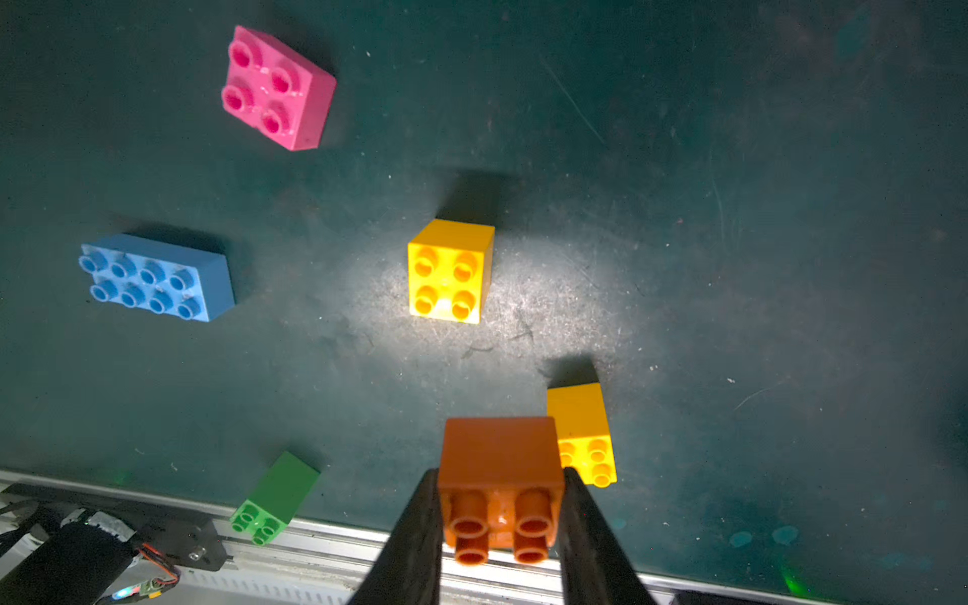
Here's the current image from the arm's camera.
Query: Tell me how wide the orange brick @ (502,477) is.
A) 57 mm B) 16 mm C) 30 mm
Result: C
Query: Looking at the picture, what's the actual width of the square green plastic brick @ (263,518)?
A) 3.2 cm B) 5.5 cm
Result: A
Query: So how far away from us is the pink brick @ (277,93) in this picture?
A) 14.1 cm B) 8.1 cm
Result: A
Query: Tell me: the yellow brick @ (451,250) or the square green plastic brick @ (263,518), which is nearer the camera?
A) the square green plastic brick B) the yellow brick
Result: B
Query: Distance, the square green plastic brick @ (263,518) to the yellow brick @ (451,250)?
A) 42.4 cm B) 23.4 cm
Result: B
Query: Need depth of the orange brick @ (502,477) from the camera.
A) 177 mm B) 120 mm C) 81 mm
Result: C
